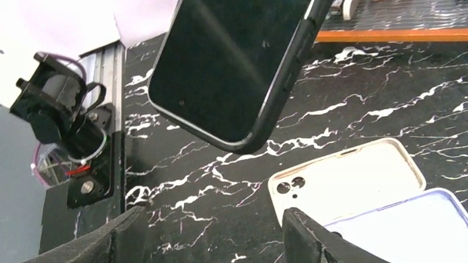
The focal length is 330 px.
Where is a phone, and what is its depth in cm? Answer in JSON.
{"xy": [238, 43], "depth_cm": 14.1}
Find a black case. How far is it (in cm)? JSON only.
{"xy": [249, 145], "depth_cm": 13.7}
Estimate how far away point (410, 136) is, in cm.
37.2
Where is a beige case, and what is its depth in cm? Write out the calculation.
Location: (367, 176)
Opposite edges: (274, 206), (413, 162)
Size in pixels = √((413 − 274)² + (206 − 162)²) = 146 px
Actual size ≈ 15.4 cm
Depth = focal length × actual size ÷ size in pixels = 330 × 15.4 ÷ 146 = 34.8 cm
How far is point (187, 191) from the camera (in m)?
0.421
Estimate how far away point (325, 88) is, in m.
0.451
